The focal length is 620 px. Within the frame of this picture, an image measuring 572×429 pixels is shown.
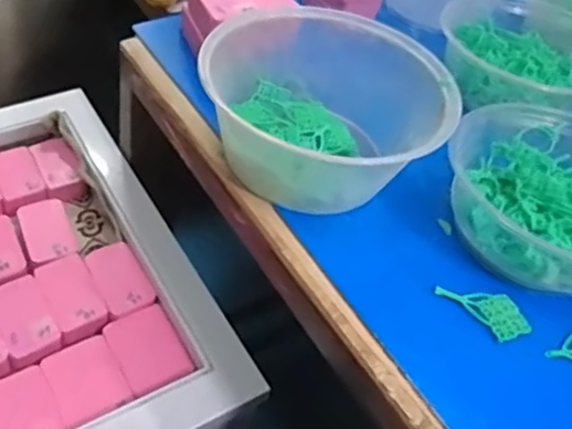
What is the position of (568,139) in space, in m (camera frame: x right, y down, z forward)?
(0.186, -0.055, 0.467)

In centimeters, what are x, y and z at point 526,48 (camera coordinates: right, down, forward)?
(19.3, -14.1, 54.7)

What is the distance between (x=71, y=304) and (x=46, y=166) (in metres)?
0.174

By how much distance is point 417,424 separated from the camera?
0.359 meters

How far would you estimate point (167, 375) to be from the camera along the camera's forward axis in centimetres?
51.9

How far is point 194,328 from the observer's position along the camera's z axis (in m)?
0.538

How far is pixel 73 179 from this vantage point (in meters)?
0.631

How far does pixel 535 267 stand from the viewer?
41.2cm

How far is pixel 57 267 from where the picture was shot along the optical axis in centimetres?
55.6

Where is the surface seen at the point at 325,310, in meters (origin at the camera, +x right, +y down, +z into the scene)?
(0.019, 0.054, 0.391)

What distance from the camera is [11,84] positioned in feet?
2.852

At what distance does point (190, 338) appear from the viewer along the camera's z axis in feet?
1.754

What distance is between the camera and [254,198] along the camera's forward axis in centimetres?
43.5
